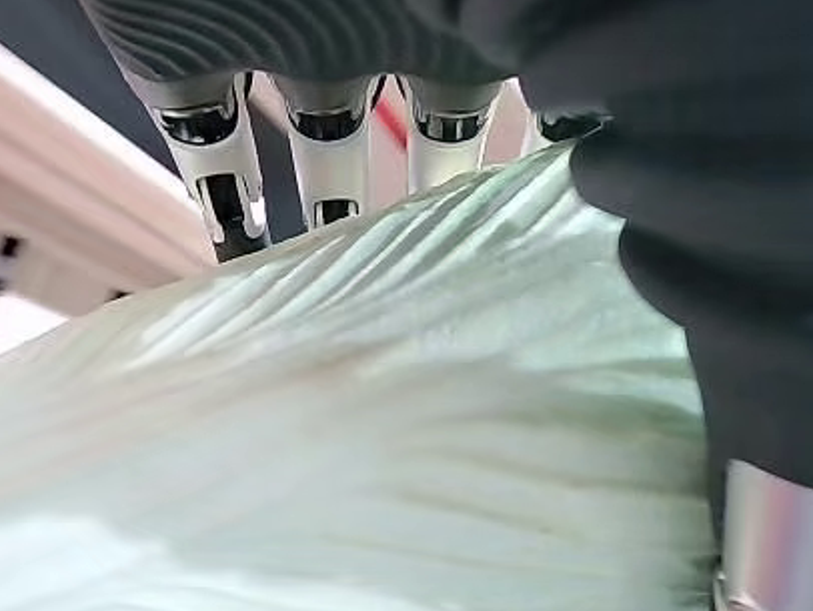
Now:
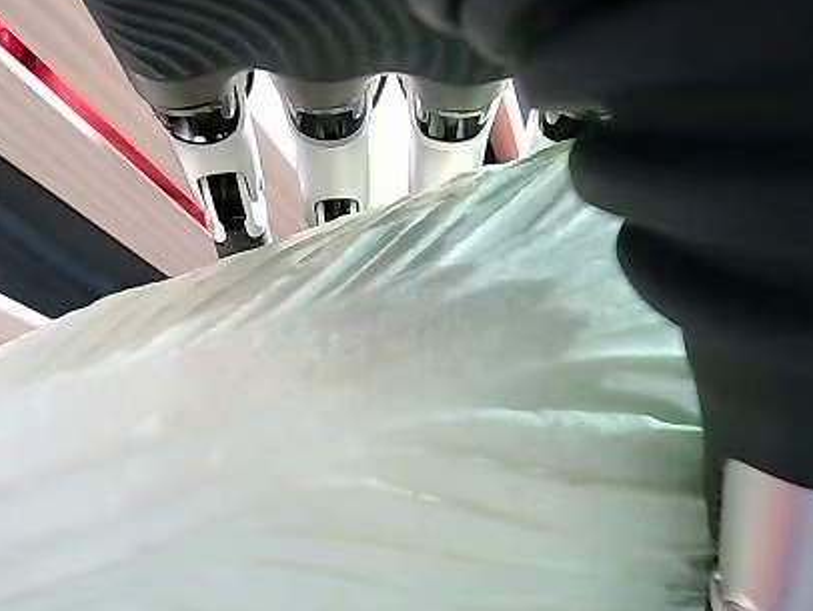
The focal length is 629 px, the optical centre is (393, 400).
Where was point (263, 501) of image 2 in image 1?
moved
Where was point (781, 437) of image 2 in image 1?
on the gripper
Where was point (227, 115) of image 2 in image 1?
on the gripper
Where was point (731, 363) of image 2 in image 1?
on the gripper
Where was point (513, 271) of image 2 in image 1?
moved
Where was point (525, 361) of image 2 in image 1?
moved
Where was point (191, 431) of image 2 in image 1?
moved
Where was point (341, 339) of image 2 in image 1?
moved
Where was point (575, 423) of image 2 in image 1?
moved
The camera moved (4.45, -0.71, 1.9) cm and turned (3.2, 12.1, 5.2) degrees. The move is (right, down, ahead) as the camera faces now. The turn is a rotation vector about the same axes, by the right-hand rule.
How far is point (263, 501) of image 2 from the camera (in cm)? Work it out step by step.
In image 1: it moved, so can't triangulate
Depth by eye ~ 9.1 cm
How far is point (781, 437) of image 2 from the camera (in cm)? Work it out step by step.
In image 1: it moves with the camera, so can't triangulate
Depth by eye ~ 6.4 cm
